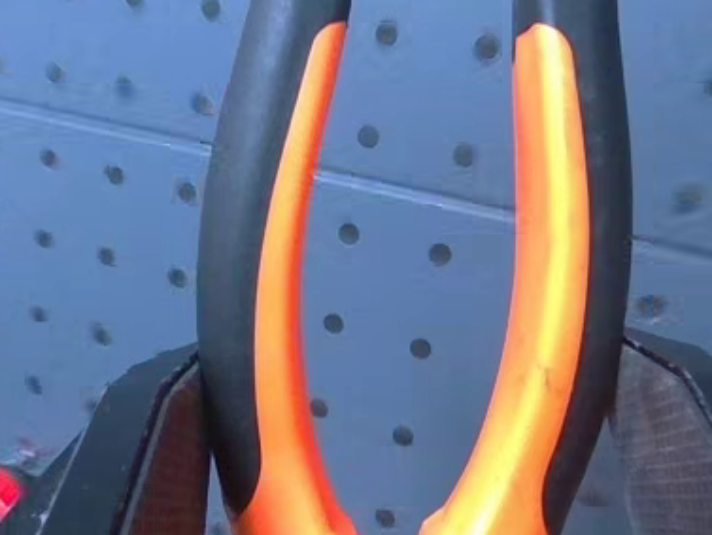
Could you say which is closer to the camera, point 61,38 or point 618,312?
point 618,312

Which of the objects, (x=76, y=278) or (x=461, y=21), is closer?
(x=461, y=21)

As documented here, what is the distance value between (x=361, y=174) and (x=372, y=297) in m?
0.03

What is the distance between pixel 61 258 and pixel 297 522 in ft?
0.52

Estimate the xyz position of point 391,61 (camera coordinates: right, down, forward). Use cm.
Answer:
(0.8, -4.8, 17.5)

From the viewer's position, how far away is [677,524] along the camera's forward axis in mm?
78

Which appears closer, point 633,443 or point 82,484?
point 82,484

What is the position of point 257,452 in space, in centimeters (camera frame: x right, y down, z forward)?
(-1.1, 2.1, 8.2)

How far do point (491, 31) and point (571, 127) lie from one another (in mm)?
90

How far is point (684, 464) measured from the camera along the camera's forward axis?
0.255 ft

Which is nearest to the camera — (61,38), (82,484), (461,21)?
(82,484)

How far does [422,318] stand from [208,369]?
104mm

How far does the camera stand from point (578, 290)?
0.08 m

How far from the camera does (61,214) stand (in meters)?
0.21

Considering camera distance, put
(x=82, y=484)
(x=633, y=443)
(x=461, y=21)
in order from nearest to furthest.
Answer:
(x=82, y=484)
(x=633, y=443)
(x=461, y=21)

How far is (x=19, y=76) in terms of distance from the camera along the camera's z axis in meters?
0.21

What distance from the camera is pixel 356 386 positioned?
7.45 inches

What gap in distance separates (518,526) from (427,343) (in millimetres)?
103

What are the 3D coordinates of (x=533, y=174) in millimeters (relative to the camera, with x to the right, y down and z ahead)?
(20, -10, 84)

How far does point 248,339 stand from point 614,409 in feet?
0.15

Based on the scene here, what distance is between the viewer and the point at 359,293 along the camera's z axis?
0.614 ft

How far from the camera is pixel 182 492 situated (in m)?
0.08

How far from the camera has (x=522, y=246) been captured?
0.09 meters
